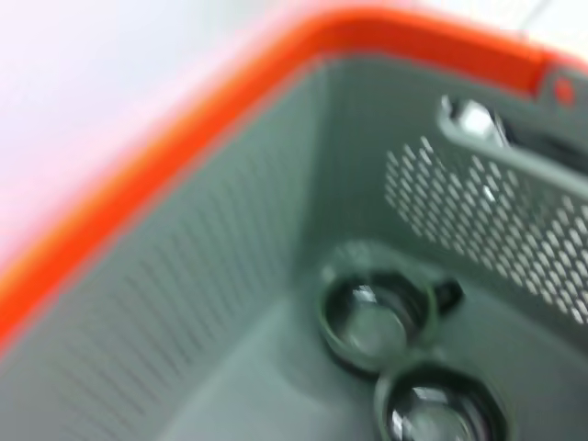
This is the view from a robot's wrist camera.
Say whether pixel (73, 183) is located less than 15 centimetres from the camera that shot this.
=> no
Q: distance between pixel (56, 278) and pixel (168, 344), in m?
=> 0.11 metres
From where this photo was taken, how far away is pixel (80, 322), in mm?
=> 267 millimetres
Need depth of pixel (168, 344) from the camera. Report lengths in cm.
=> 33 centimetres
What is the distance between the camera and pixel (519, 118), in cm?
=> 27 centimetres
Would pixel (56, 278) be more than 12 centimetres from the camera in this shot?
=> yes
